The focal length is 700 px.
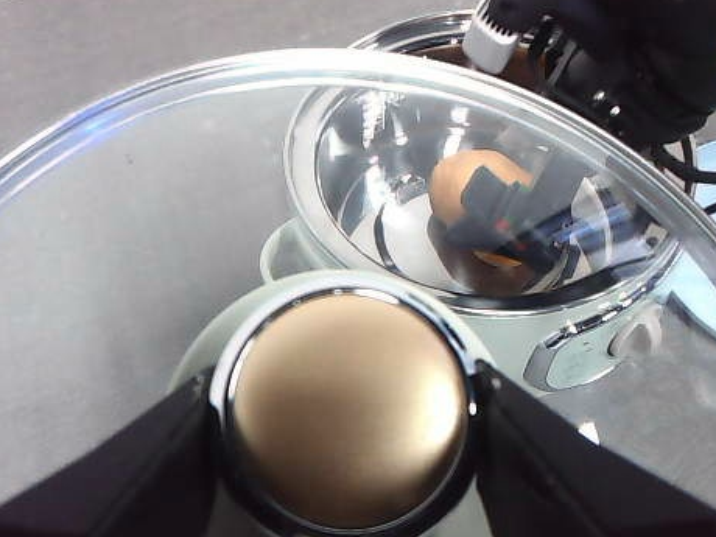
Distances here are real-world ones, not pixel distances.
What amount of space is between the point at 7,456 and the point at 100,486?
44.6cm

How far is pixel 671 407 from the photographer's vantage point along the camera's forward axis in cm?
46.3

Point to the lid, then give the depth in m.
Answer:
(119,224), 0.566 m

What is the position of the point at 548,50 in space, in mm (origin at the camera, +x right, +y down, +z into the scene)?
(93, -107, 344)

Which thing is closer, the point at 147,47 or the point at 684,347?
the point at 684,347

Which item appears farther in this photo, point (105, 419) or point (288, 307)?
point (105, 419)

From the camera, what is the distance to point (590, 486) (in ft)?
0.284

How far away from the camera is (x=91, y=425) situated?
48.0 cm

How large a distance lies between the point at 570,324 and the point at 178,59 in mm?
486

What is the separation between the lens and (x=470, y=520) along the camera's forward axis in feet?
0.405

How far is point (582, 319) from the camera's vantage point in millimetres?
371

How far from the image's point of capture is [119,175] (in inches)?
23.39

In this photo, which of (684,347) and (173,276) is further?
(173,276)

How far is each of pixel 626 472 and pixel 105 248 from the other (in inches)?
20.59

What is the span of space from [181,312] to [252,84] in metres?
0.365

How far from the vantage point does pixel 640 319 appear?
38.5cm

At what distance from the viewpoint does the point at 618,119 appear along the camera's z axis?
0.336 meters

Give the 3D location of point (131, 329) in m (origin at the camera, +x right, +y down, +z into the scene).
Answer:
(-0.166, 0.044, 0.518)
